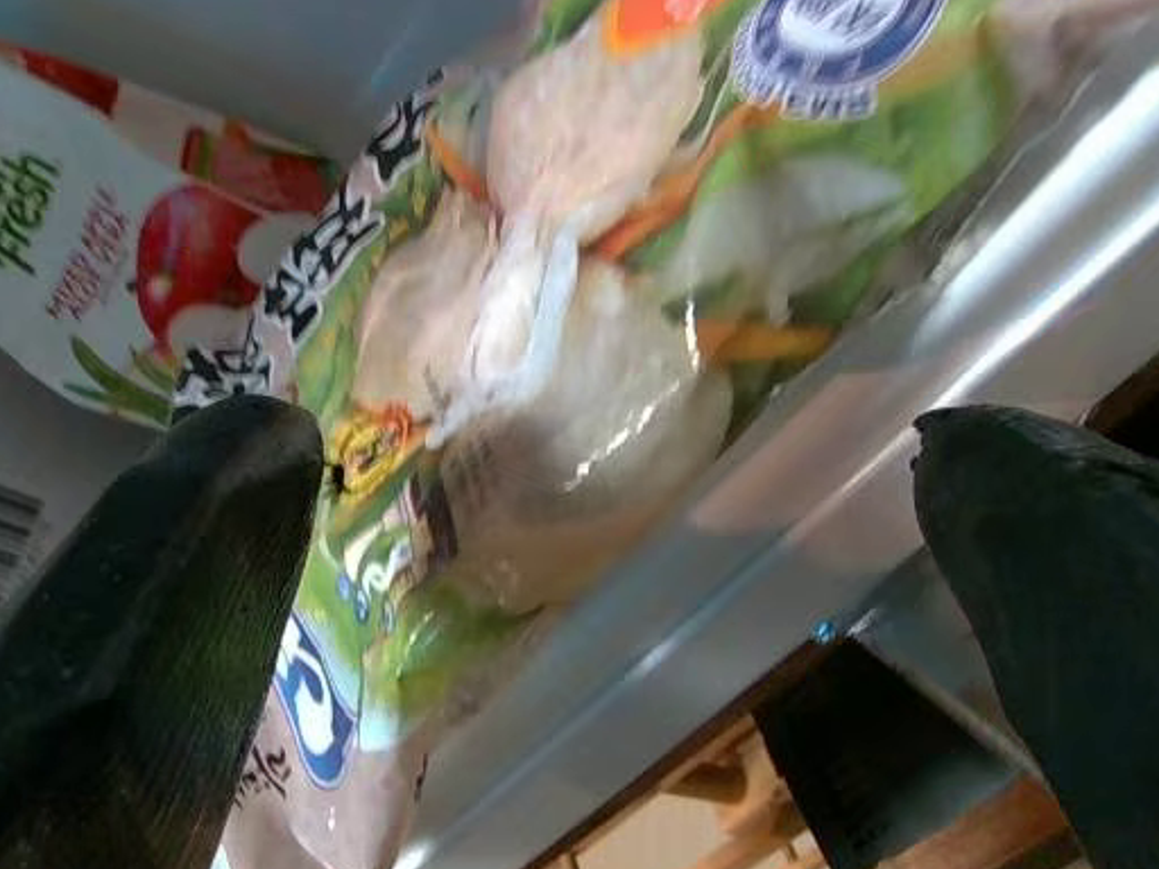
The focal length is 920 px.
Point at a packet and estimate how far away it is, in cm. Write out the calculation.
Location: (102, 220)
Edges: (5, 349), (105, 75)
Apparent span = sqrt((105 - 5)^2 + (349 - 75)^2) = 292 px
True span: about 7.5 cm
Depth = focal length * true span / apparent span = 920 * 7.5 / 292 = 23.6 cm
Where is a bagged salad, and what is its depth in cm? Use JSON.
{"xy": [775, 62], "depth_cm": 10.8}
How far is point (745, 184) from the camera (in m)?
0.103
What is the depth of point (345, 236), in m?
0.180
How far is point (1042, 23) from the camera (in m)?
0.100
